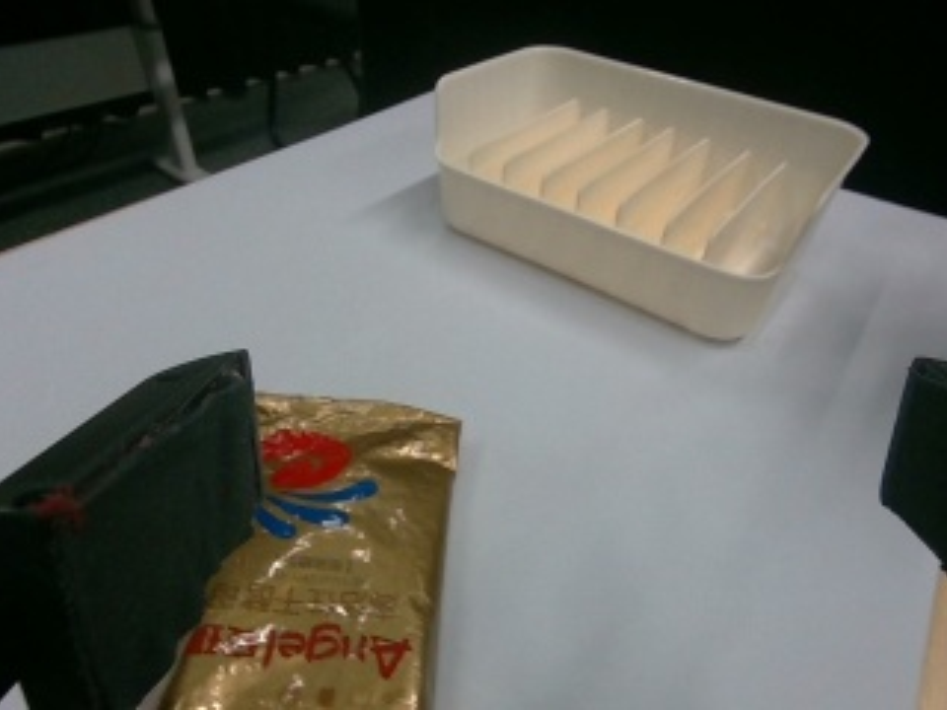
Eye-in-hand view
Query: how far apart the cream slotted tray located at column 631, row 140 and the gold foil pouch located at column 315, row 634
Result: about 36.0 centimeters
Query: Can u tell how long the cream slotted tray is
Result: about 23.1 centimeters
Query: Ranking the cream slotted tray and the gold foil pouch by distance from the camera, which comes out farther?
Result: the cream slotted tray
